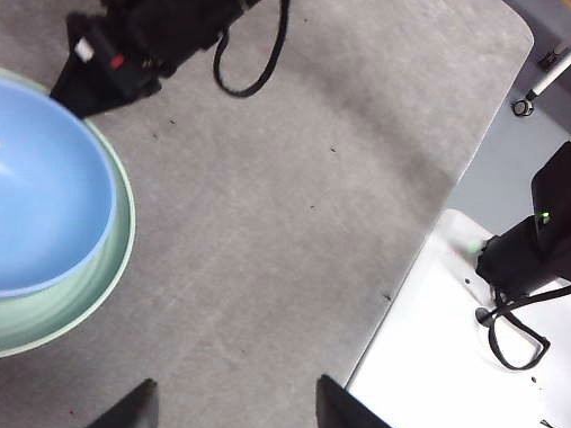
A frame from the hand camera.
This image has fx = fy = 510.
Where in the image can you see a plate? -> (18,326)
